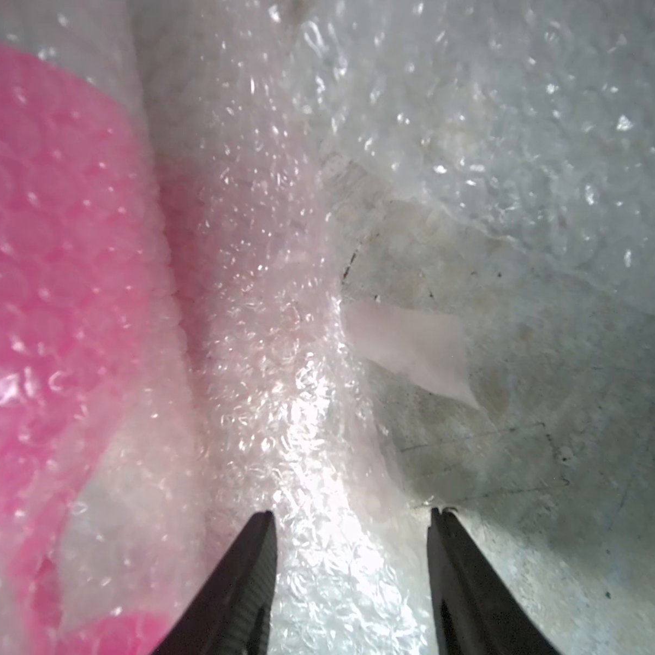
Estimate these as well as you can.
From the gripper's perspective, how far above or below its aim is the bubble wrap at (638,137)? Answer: up by 8.6 cm
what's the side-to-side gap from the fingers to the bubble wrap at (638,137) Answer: right by 7.3 cm
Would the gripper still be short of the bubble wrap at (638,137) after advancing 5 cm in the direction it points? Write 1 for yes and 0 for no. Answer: 0
